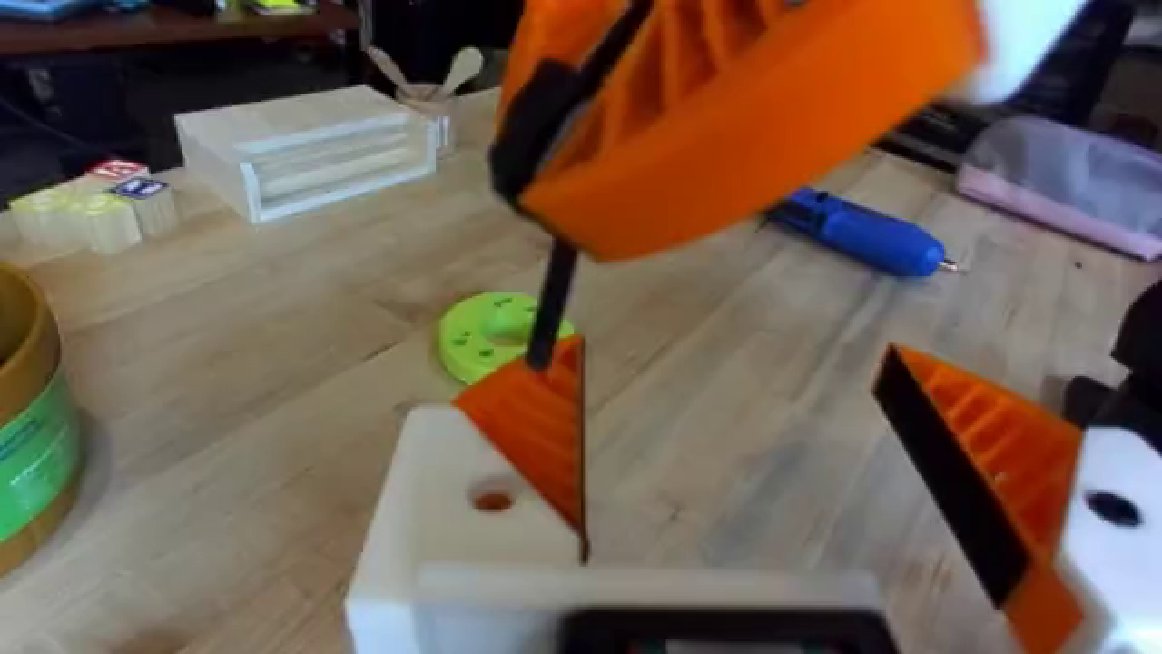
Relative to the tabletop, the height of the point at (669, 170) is 10.0 inches.
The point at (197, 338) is 0.0 inches above the tabletop.
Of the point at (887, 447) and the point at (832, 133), the point at (887, 447) is lower.
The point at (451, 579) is 8.5 inches above the tabletop.
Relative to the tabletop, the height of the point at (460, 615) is 8.4 inches.
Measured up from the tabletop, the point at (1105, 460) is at 9.0 inches.
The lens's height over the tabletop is 11.3 inches.
